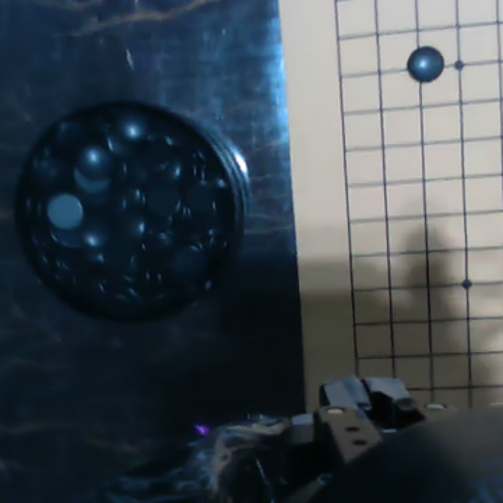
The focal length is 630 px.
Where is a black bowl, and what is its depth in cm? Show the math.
Location: (133, 190)
Edges: (24, 167), (233, 258)
Size in pixels = sqrt((233 - 24)^2 + (258 - 167)^2) = 228 px
Real size: about 12.9 cm
Distance = focal length * real size / size in pixels = 630 * 12.9 / 228 = 35.6 cm
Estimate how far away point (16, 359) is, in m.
0.429
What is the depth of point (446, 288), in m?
0.402
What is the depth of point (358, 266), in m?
0.404
